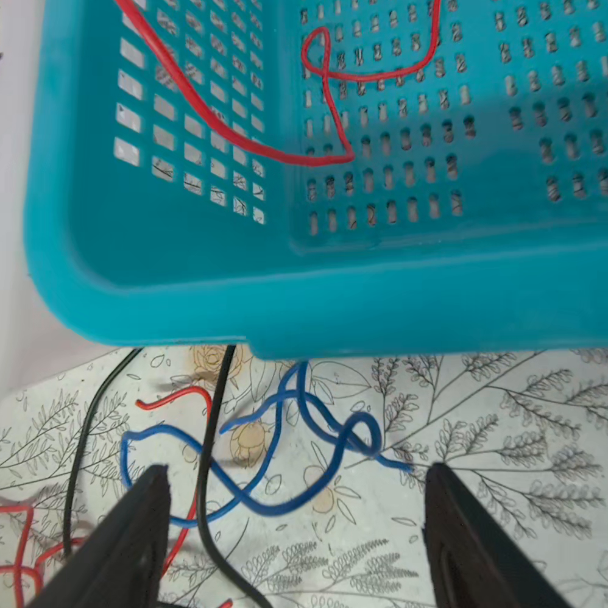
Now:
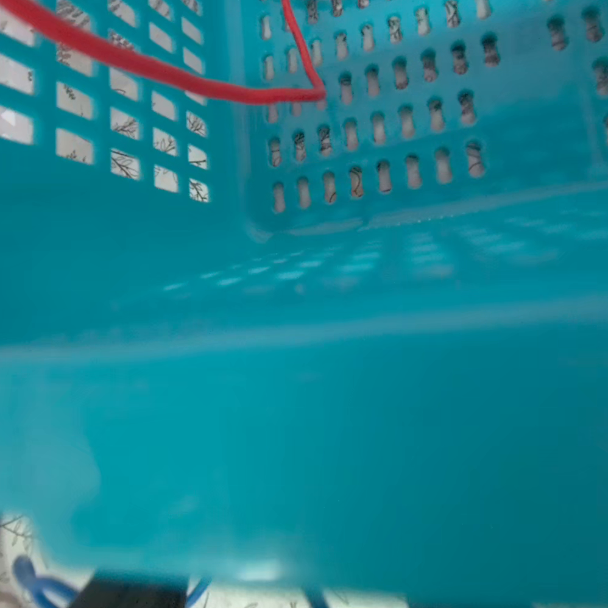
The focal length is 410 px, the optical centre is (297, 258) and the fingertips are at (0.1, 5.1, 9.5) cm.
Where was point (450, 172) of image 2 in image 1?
[439, 211]
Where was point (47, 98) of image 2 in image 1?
[180, 153]
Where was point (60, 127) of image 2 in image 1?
[186, 171]
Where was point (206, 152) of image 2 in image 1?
[264, 188]
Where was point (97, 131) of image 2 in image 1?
[204, 174]
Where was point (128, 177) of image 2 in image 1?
[219, 204]
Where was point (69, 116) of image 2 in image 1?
[190, 164]
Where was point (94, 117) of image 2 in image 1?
[203, 165]
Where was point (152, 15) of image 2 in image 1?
[234, 93]
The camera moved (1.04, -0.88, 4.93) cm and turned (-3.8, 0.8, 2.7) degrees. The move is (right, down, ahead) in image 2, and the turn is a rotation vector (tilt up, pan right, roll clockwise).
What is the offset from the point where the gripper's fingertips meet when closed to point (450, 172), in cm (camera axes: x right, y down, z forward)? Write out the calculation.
In image 1: (439, 211)
Lens distortion: small
With the camera's turn undone = (439, 211) rotated by (3.8, -0.8, -2.7) degrees = (431, 177)
Parallax in x = 431 − 450 = -19 px
Pixels from centre = 431 − 297 = 134 px
Depth = (focal length × move right − pixels from centre × move ahead) / parallax = (410 × 1.04 − 134 × 4.93) / (-19) = (426.4 − 660.62) / (-19) = -234.22 / (-19) = 12.3 cm
Right of the camera ≈ 4.6 cm
Down from the camera ≈ -2.4 cm
From the fingertips = (right, down, depth) − fingertips = (4.6, -2.4, 12.3) − (0.1, 5.1, 9.5) = (4.5, -7.5, 2.8) cm
Would the fingertips close on that exact spot? no
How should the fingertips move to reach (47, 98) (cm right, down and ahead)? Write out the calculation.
In image 1: (180, 153)
Lens distortion: small
With the camera's turn undone = (180, 153) rotated by (3.8, -0.8, -2.7) degrees = (166, 129)
Parallax in x = 166 − 47 = 119 px
Pixels from centre = 166 − 297 = -131 px
Depth = (focal length × move right − pixels from centre × move ahead) / parallax = (410 × 1.04 − (-131) × 4.93) / 119 = (426.4 − (-645.83)) / 119 = 1072.23 / 119 = 9.0 cm
Right of the camera ≈ -5.5 cm
Down from the camera ≈ -3.3 cm
From the fingertips = (right, down, depth) − fingertips = (-5.5, -3.3, 9.0) − (0.1, 5.1, 9.5) = (-5.6, -8.4, -0.5) cm
Would the fingertips close on that exact spot? no
